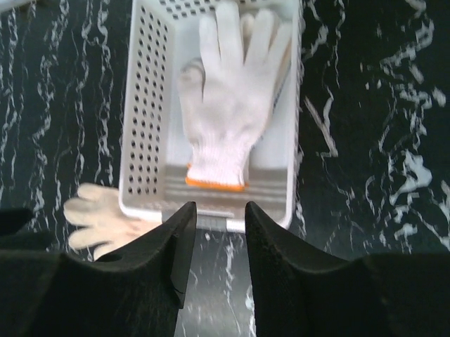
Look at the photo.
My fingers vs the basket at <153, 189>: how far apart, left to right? left 9.9 cm
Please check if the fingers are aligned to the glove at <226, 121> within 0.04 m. nope
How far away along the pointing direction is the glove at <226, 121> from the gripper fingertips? 18.9 cm
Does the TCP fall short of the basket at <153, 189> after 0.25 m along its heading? nope
